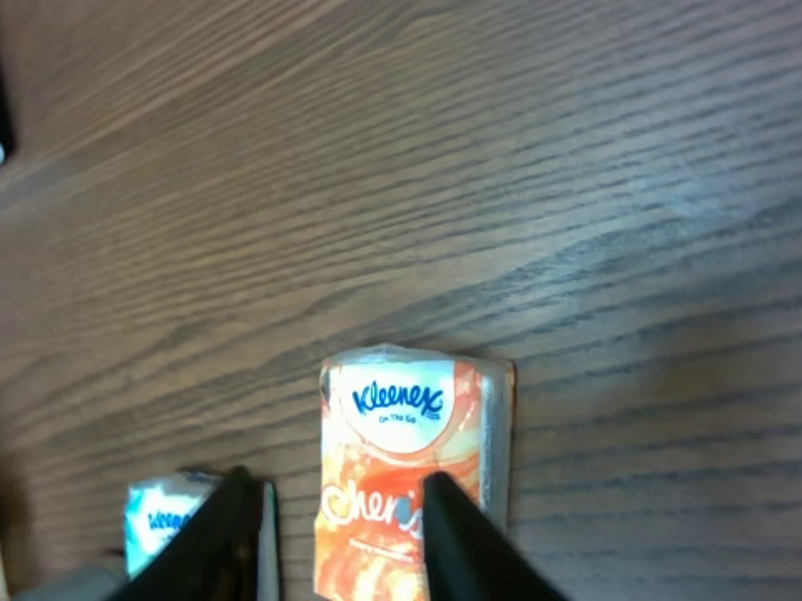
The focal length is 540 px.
Does the orange packet at x=416, y=403 lie left or right of the jaws?
A: left
B: right
Answer: B: right
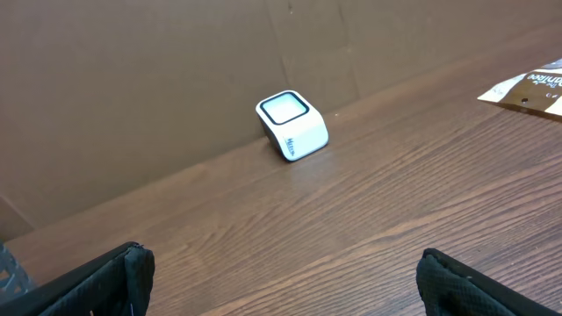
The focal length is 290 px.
Does the white barcode scanner lie left or right of the jaws?
A: left
B: right
Answer: B: right
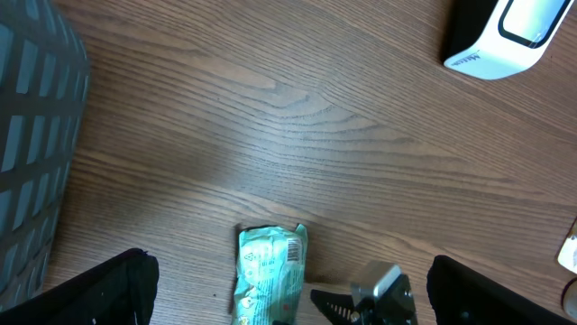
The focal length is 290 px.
Does the green packet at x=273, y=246 lie left or right of the jaws?
A: left
B: right
Answer: A: left
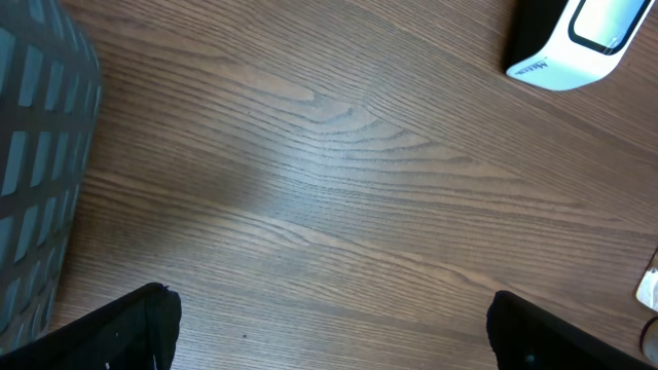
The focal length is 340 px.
Does the white barcode scanner lie left or right of the jaws?
A: right
B: left
Answer: A: right
